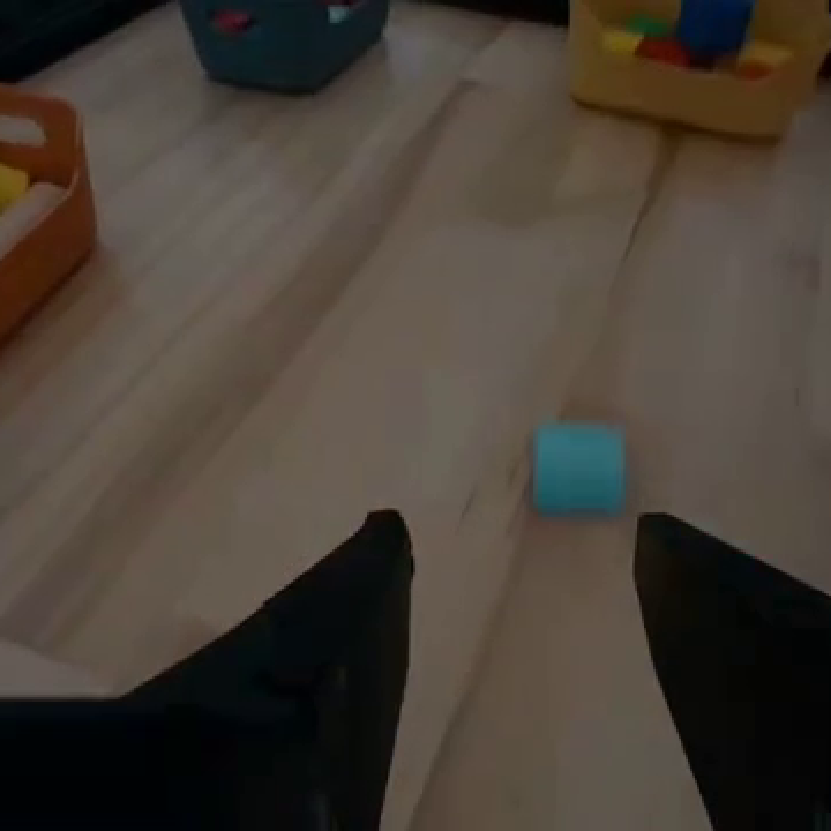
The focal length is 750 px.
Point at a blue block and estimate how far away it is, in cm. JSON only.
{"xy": [580, 448], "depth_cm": 25.5}
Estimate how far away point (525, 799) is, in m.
0.196
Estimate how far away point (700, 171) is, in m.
0.420
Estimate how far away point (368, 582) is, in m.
0.080
